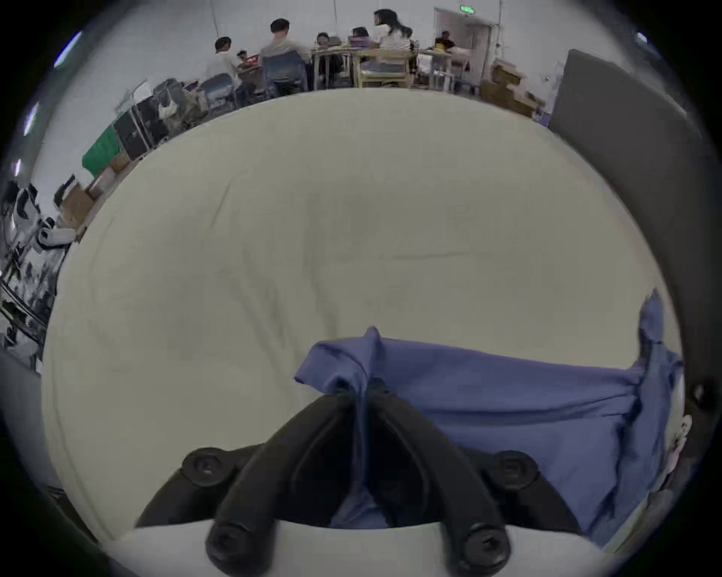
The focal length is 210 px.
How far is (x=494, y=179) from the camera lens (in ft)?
0.832

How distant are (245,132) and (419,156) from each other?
0.421 metres

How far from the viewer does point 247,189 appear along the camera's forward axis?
0.263m

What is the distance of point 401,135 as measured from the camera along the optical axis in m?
0.311

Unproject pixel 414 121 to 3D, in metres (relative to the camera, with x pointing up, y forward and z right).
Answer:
(0.362, 0.356, 0.114)

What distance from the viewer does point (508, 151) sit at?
0.313m

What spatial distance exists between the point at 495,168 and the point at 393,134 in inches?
7.32

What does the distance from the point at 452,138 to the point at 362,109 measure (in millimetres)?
243

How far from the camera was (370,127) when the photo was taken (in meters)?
0.329

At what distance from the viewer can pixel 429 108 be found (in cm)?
42.2

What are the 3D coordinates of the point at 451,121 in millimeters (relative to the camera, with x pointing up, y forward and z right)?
(401, 374, 215)

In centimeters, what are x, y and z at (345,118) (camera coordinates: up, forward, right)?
(37.2, 36.5, -3.4)

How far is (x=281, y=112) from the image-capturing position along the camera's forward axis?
43.5 cm

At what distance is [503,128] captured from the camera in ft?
1.306

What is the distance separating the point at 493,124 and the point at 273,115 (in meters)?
0.621

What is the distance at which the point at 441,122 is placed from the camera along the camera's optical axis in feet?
1.186

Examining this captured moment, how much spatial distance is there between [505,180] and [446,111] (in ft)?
1.165

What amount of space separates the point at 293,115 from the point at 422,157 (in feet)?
1.264
